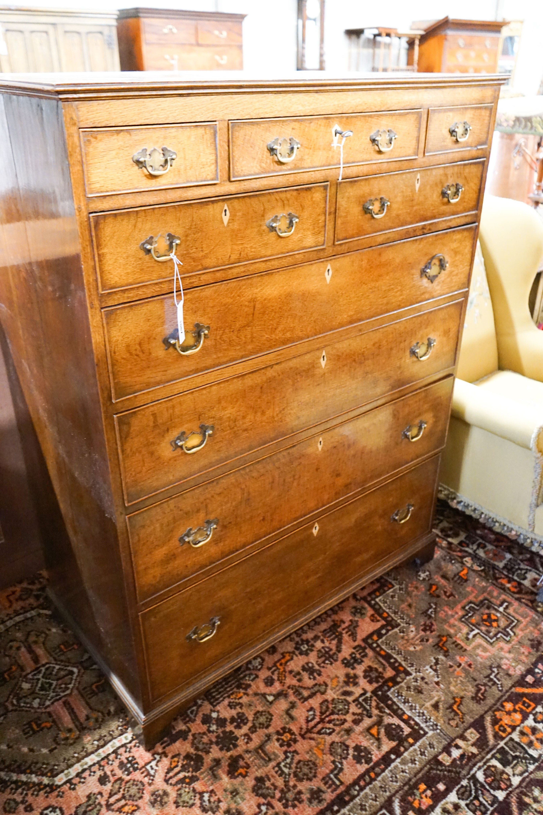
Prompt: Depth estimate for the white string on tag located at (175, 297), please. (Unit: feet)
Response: 6 ft.

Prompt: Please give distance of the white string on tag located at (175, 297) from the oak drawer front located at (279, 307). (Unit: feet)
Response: 1 ft.

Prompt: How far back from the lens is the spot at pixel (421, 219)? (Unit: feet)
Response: 7 ft.

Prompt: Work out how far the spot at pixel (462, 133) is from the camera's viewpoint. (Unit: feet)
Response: 7 ft.

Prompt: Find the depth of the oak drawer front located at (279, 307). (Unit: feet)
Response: 6 ft.

